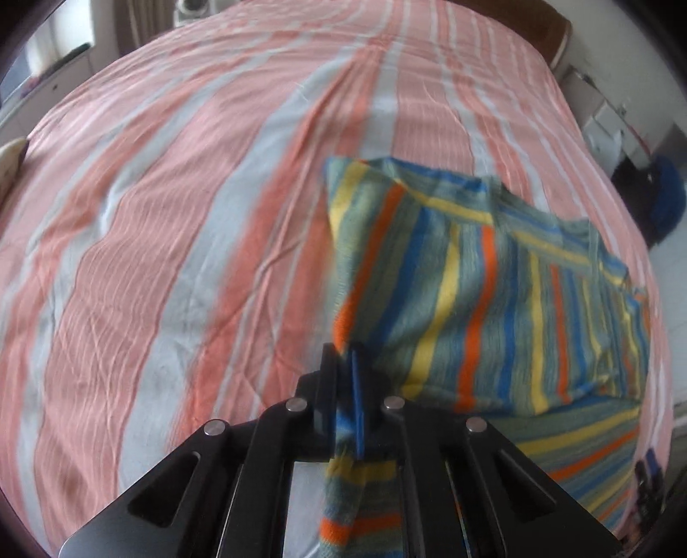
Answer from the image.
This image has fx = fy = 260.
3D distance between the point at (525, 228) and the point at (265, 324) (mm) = 210
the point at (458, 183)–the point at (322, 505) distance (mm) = 220
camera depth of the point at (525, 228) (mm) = 180
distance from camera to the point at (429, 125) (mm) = 215
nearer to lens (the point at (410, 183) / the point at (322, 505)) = point at (322, 505)
